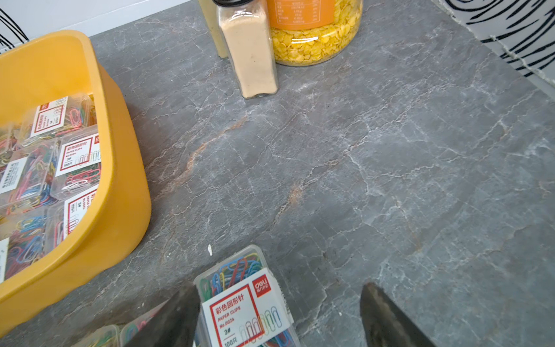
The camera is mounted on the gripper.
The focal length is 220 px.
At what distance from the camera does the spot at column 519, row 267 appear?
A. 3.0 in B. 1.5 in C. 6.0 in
C

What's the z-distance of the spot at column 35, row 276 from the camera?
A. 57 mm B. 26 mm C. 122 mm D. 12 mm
C

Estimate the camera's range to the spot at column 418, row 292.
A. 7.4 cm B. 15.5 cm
B

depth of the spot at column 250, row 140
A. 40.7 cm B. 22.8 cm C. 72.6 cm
B

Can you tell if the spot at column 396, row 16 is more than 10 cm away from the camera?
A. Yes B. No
A

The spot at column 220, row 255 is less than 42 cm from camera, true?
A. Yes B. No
A

